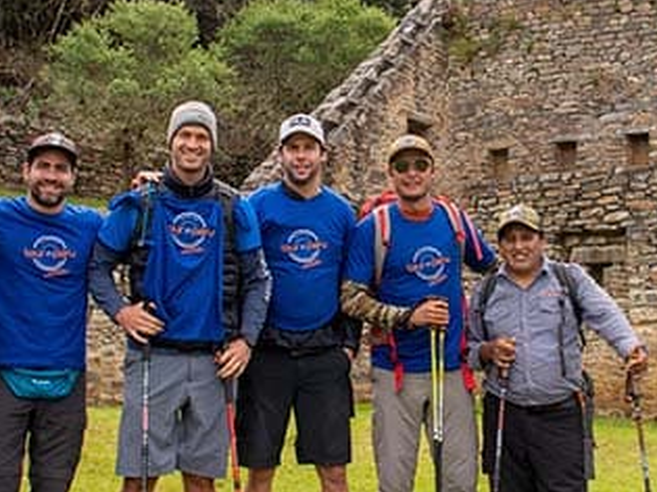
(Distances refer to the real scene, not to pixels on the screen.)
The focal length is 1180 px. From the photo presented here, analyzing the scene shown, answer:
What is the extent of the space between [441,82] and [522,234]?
50.5 ft

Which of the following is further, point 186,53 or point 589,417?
point 186,53

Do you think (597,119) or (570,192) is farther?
(597,119)

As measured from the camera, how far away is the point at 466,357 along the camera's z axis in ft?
17.7

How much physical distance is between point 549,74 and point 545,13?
112cm

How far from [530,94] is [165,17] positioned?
21.4 ft

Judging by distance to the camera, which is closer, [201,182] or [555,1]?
[201,182]

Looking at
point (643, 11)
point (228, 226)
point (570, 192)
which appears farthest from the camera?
point (643, 11)

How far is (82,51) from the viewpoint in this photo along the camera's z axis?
1966 cm

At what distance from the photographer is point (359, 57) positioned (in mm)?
21926

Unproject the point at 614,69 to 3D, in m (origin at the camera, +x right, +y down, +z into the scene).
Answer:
(4.64, -2.86, 18.83)

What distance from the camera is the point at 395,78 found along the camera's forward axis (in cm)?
1918

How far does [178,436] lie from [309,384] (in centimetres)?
62

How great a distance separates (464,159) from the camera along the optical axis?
66.4ft

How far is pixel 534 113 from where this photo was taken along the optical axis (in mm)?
19593

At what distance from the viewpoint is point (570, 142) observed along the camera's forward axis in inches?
756

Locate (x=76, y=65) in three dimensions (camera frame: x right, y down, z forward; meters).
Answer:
(-4.15, -2.99, 19.78)

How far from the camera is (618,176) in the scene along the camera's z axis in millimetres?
12998

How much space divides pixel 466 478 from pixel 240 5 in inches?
945

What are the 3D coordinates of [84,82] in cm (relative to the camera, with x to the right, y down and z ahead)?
(-399, -269, 1967)

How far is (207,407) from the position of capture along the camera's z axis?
16.3 feet

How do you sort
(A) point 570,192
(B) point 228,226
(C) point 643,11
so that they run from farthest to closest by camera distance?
(C) point 643,11, (A) point 570,192, (B) point 228,226

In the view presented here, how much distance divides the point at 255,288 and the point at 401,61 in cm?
1483
